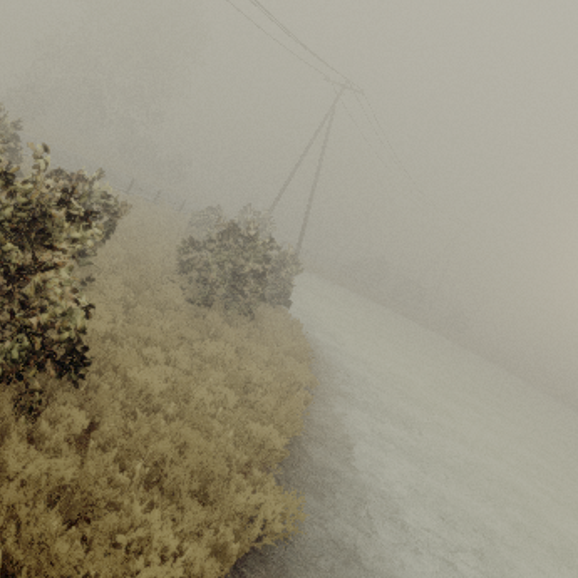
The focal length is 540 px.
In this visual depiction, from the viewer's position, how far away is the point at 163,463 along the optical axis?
701 cm

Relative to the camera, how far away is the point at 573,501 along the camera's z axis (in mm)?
21007

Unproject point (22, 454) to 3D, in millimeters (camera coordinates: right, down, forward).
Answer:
(-2666, 1629, 5321)

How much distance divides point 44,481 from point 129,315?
262 inches

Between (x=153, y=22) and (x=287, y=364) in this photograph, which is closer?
(x=287, y=364)

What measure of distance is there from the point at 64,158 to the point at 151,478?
84.0ft

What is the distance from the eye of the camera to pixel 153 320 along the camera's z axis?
1159 cm

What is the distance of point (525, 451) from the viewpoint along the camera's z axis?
24.7 meters

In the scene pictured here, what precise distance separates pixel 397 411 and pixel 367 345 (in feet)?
30.0

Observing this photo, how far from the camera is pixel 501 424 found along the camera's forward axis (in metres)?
27.6

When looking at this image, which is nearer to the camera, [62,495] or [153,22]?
[62,495]

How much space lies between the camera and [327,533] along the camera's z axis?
880 centimetres

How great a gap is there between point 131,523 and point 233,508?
4.15 ft

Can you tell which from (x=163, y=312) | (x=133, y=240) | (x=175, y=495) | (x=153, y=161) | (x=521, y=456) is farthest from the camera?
(x=153, y=161)

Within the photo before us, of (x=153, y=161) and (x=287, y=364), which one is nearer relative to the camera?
(x=287, y=364)

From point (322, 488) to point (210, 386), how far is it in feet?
8.27

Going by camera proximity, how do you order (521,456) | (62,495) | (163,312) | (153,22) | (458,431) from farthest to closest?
1. (153,22)
2. (521,456)
3. (458,431)
4. (163,312)
5. (62,495)

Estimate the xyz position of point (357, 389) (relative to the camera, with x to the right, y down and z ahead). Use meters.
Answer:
(1.94, 2.92, 17.84)

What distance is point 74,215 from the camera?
605 cm

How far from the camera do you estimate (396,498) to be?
1168 cm

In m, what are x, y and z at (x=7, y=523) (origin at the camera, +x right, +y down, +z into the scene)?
(-2.48, 2.02, 4.75)
